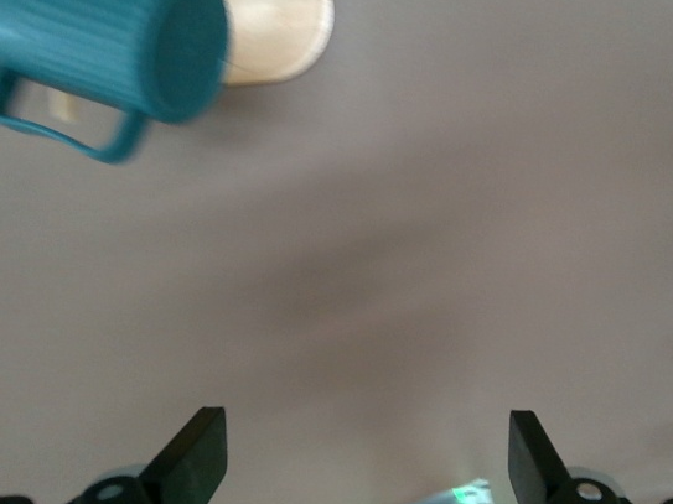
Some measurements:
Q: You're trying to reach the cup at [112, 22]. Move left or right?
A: left
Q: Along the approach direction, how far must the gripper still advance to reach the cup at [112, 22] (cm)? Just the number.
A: 8
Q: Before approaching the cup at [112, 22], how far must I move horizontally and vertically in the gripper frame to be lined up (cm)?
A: left: 13, then up: 16
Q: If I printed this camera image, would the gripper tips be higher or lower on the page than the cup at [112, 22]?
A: lower
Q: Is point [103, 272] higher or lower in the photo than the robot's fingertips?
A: higher
